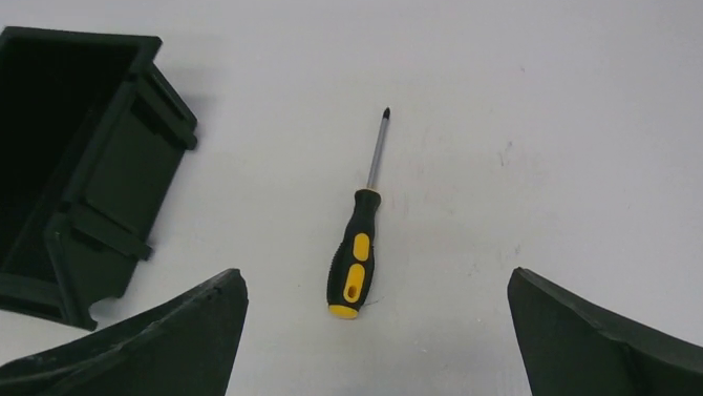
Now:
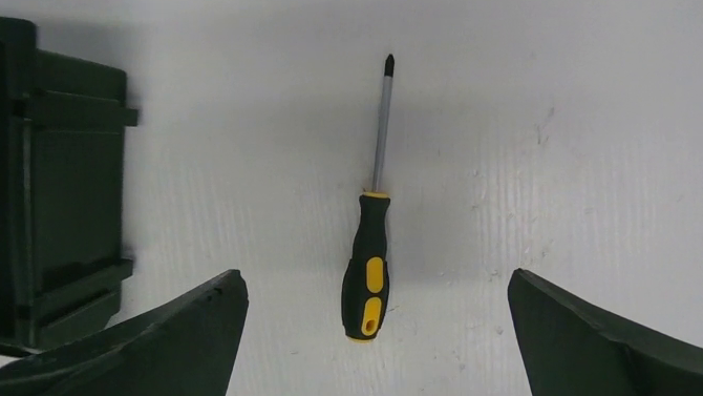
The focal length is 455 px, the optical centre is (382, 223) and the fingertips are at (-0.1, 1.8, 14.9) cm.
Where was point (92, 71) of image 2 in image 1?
[178, 99]
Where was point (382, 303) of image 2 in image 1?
[365, 272]
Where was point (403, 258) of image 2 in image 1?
[388, 250]
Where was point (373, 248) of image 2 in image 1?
[362, 227]
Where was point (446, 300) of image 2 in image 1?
[427, 291]
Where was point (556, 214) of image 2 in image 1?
[524, 218]
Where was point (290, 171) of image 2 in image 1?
[301, 183]
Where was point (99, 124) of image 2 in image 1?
[171, 129]
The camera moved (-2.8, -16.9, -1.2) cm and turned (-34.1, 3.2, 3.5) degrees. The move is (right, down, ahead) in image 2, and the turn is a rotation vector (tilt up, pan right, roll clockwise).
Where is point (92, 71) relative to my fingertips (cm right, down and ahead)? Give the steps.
In image 1: (178, 99)
Lens distortion: small
Corrected for the turn = (178, 99) rotated by (34.1, -3.2, -3.5) degrees = (17, -296)
Shift in y = -296 − 71 = -367 px
Pixels from centre = -296 − 223 = -519 px
Depth = (focal length × move down − pixels from centre × move ahead) / shift = (455 × (-16.9) − (-519) × (-1.2)) / (-367) = (-7689.5 − 622.8) / (-367) = -8312.3 / (-367) = 22.6 cm
Right of the camera ≈ -14.6 cm
Down from the camera ≈ -7.6 cm
Offset = (right, down, depth) − fingertips = (-14.6, -7.6, 22.6) − (-0.1, 1.8, 14.9) = (-14.5, -9.4, 7.7) cm
Between the fingers? no
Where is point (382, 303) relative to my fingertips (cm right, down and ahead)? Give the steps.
In image 1: (365, 272)
Lens distortion: small
Corrected for the turn = (365, 272) rotated by (34.1, -3.2, -3.5) degrees = (329, -17)
Shift in y = -17 − 303 = -320 px
Pixels from centre = -17 − 223 = -240 px
Depth = (focal length × move down − pixels from centre × move ahead) / shift = (455 × (-16.9) − (-240) × (-1.2)) / (-320) = (-7689.5 − 288) / (-320) = -7977.5 / (-320) = 24.9 cm
Right of the camera = (x − centre x) × depth / focal length = (382 − 382) × 24.9 / 455 = 0.0 cm
Down from the camera = (y − centre y) × depth / focal length = (303 − 223) × 24.9 / 455 = 4.4 cm
Offset = (right, down, depth) − fingertips = (0.0, 4.4, 24.9) − (-0.1, 1.8, 14.9) = (0.1, 2.6, 10.0) cm
Between the fingers? no
